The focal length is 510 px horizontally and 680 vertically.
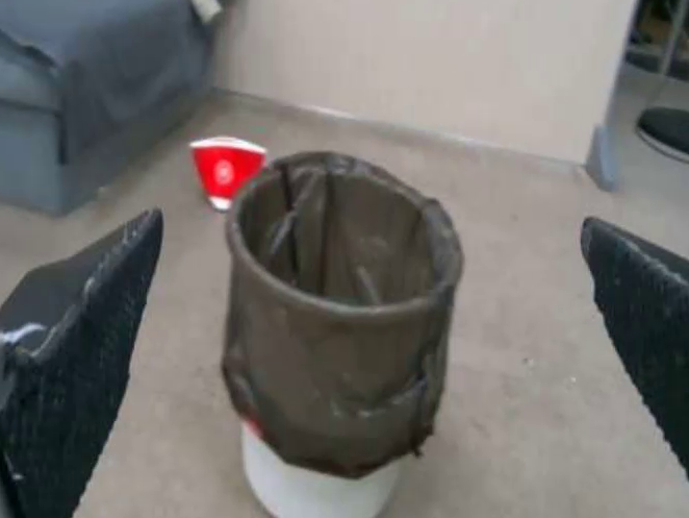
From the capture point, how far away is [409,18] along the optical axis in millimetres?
1478

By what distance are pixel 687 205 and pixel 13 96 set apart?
165.7 cm

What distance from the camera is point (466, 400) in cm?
77.7

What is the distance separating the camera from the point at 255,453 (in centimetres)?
56.5

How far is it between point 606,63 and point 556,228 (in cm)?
49.0

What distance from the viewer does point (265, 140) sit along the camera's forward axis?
1380 mm

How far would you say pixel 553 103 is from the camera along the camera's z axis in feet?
5.020

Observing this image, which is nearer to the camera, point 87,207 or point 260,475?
point 260,475

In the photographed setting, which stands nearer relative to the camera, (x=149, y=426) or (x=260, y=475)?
(x=260, y=475)

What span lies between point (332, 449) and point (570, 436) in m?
0.434

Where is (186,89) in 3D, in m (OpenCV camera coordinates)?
(-0.411, -0.331, 1.302)

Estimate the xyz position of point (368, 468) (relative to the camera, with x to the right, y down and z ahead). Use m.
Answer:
(0.023, 0.153, 0.507)

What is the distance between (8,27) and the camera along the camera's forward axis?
82.5cm

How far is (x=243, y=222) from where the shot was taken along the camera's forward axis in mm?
555

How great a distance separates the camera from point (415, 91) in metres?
1.551

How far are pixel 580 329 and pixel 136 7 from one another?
1.001m

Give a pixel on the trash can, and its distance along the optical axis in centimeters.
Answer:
(339, 338), 44.9 centimeters

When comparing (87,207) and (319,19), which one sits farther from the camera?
(319,19)
